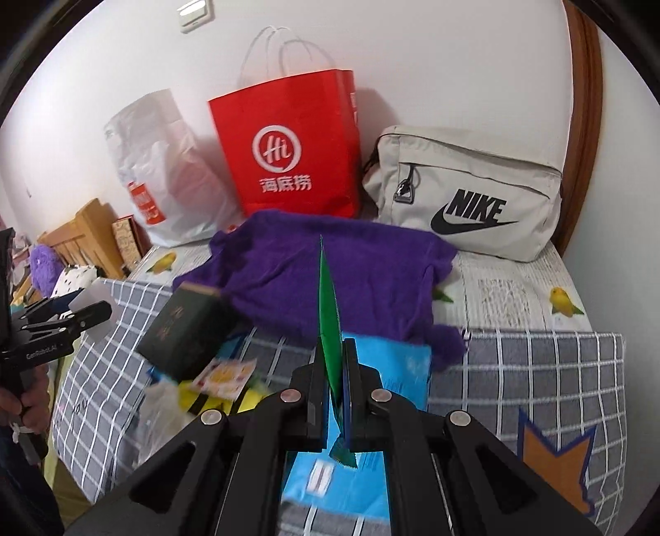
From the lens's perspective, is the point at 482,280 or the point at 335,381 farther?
the point at 482,280

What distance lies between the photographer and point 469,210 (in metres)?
0.328

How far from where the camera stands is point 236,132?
13.96 inches

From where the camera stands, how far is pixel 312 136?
1.115 feet

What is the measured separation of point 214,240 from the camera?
0.387 metres

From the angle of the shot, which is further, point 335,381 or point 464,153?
point 464,153

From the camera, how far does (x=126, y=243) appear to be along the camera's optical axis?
70.3 cm

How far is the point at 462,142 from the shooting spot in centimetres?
30.7

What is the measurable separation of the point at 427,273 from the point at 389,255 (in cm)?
8.6

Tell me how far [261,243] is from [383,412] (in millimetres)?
417

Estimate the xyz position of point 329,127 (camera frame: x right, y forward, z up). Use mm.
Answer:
(-8, 326, 226)

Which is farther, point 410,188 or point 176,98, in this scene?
point 176,98

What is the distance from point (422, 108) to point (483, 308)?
372 millimetres

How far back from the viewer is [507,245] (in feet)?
1.090

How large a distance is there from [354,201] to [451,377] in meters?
0.319

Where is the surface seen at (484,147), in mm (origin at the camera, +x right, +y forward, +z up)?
(229, 301, 204)

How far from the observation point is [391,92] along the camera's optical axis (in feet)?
1.205
